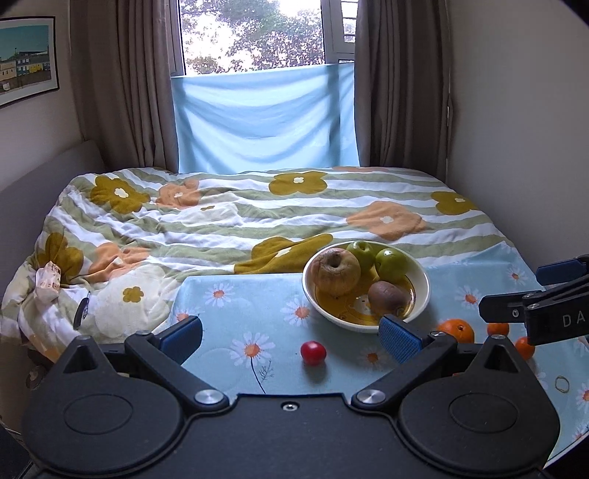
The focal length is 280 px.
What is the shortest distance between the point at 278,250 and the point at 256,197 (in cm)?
39.1

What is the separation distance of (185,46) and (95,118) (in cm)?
69.7

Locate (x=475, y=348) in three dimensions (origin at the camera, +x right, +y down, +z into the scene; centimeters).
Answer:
(7.0, 3.5, 8.2)

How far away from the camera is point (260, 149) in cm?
158.1

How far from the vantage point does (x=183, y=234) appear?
0.973 meters

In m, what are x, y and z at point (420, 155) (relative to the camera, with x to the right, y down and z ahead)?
(0.775, -0.591, 1.415)

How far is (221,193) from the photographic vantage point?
117.6 centimetres

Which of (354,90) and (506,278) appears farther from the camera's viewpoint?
(354,90)

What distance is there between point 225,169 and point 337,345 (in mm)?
1526

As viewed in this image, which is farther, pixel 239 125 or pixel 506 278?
pixel 239 125

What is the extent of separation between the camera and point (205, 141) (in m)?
1.545

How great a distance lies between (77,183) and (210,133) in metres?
0.854

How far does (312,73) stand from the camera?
1325 mm

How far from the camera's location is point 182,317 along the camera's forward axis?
1.322 feet

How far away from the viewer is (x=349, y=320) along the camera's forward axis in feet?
1.224

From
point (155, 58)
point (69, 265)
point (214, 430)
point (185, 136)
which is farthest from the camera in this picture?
point (185, 136)

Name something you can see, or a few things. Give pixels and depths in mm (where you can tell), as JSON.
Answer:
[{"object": "small red fruit", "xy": [313, 353], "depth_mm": 320}, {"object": "rubber band", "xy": [562, 383]}, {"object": "daisy-print cloth", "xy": [239, 313], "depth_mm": 409}, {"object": "flowered striped quilt", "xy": [239, 221], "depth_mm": 1014}]

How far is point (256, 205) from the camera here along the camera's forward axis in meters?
1.079
